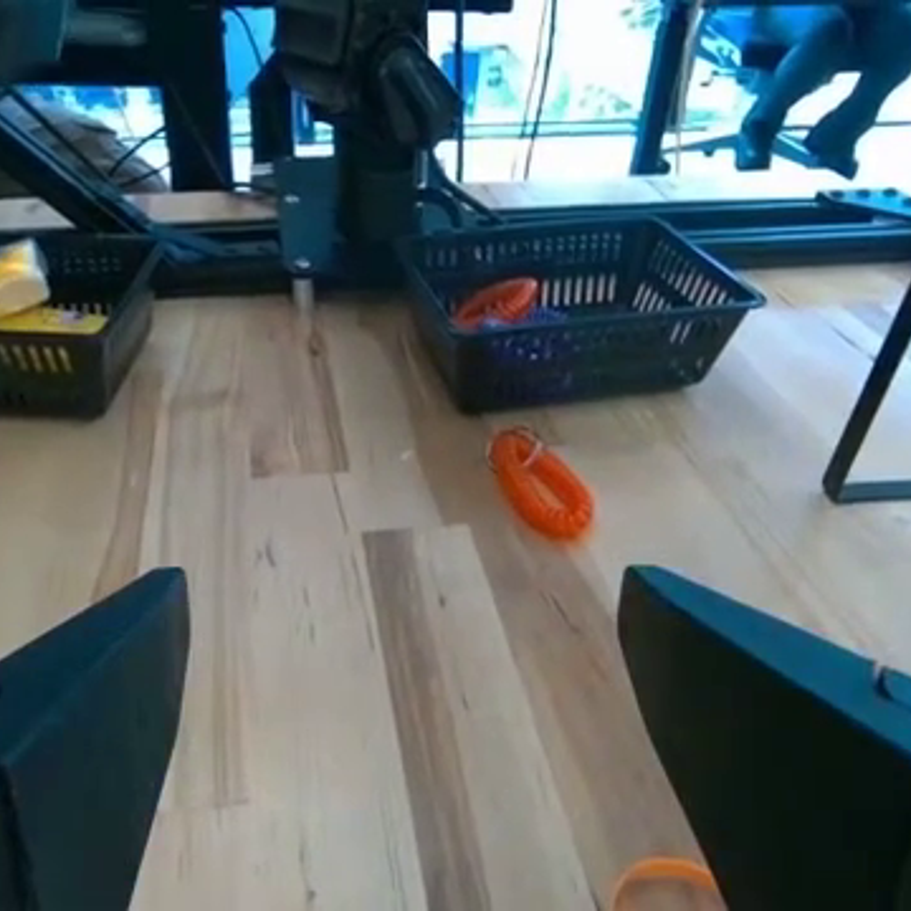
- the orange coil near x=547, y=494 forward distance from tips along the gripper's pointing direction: 0.226 metres.
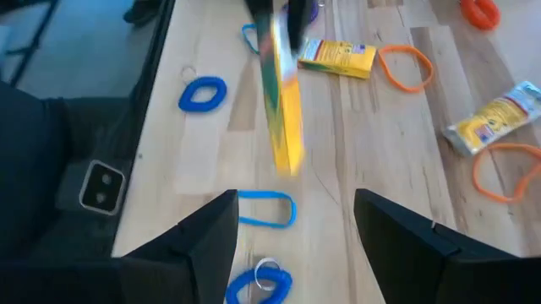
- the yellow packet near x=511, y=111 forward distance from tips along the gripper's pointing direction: 0.149 metres.
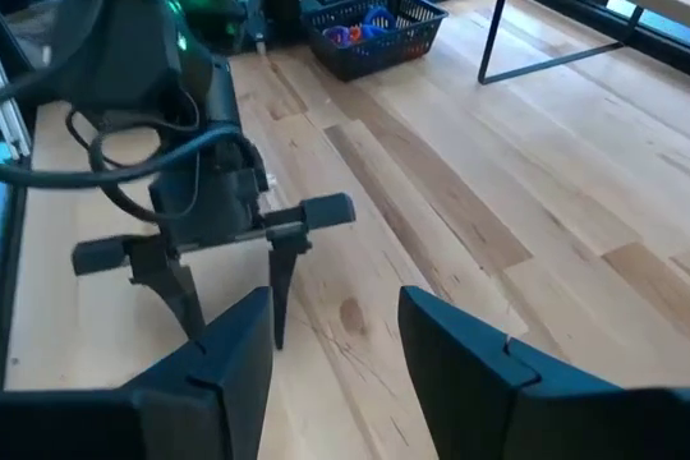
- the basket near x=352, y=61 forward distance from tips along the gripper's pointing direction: 0.435 metres.
